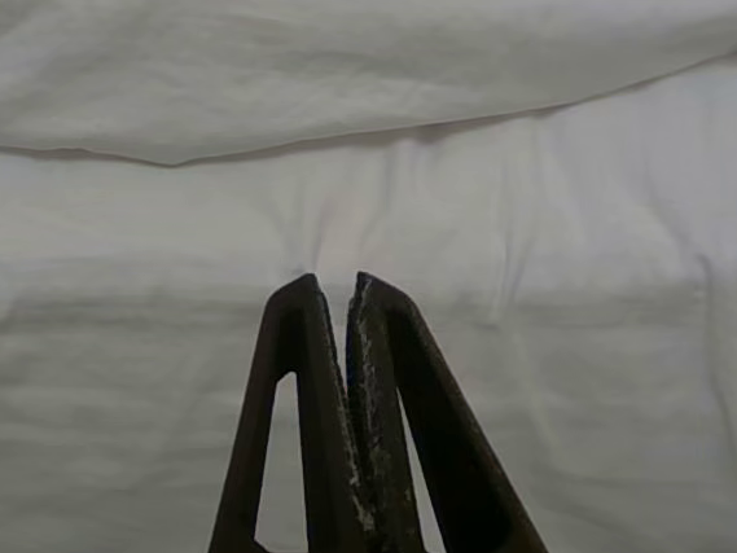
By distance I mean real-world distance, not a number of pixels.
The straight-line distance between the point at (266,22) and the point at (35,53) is 0.080 m.
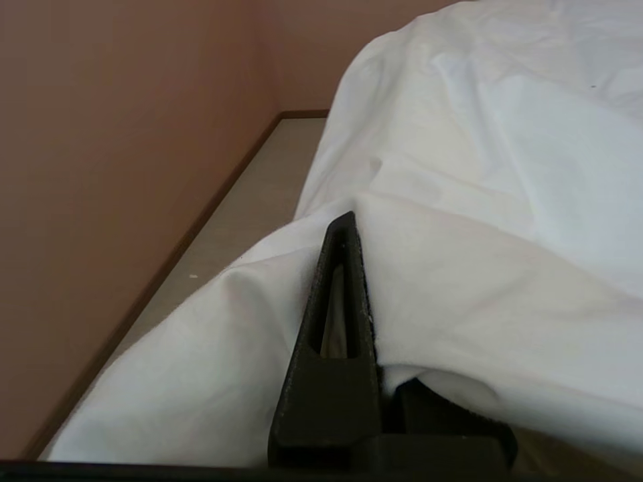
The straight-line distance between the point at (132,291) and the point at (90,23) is 0.736 m.
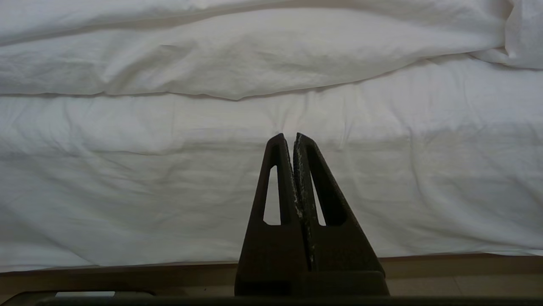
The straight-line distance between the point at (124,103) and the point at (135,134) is 0.041 m.
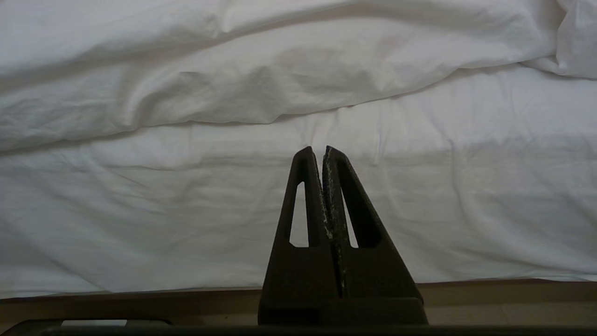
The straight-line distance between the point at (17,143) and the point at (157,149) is 0.131 m.
